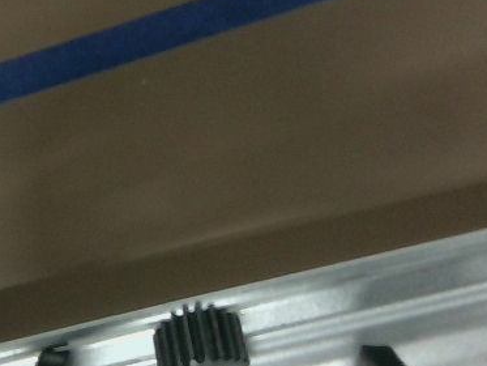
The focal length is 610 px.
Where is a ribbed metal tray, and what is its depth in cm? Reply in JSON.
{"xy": [477, 309], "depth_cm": 14.8}
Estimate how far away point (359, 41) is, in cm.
15.4
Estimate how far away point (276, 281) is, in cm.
14.7
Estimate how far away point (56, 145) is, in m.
0.161
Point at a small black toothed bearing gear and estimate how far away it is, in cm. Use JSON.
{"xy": [199, 345], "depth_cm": 13.9}
